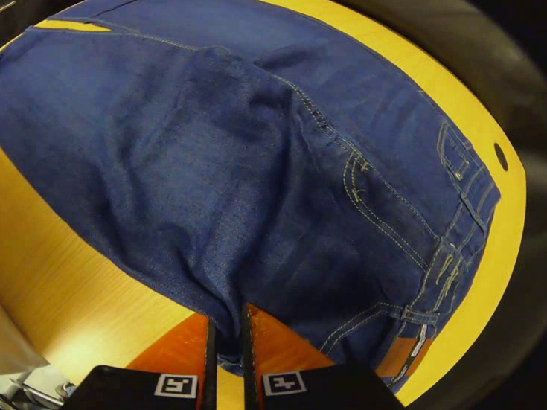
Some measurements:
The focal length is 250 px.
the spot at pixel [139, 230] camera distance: 149 mm
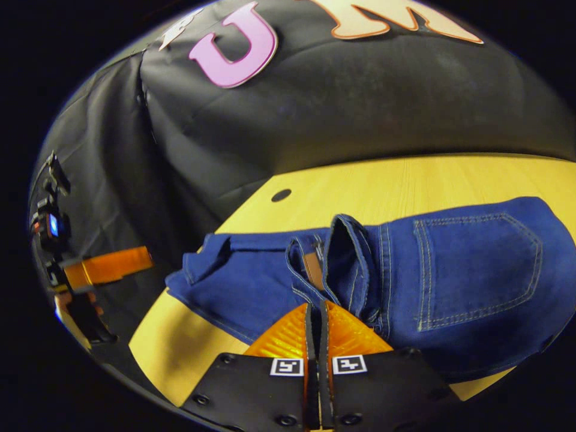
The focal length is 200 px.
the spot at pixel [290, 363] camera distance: 55 mm
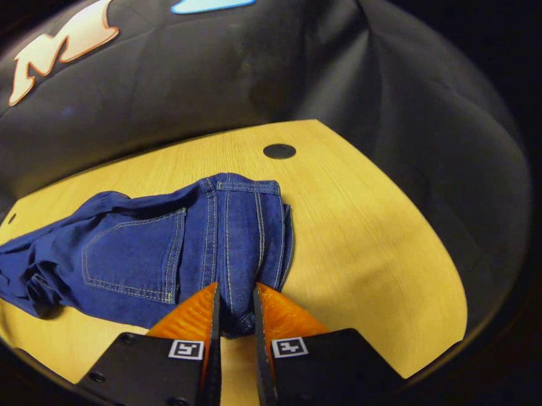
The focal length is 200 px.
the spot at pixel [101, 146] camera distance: 353 mm
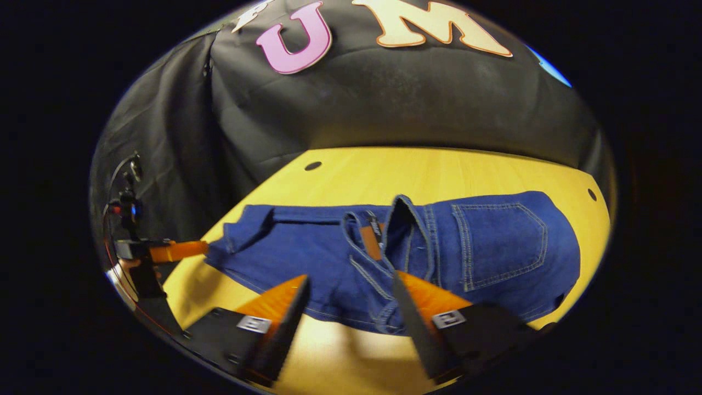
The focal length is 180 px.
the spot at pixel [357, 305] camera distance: 172 mm
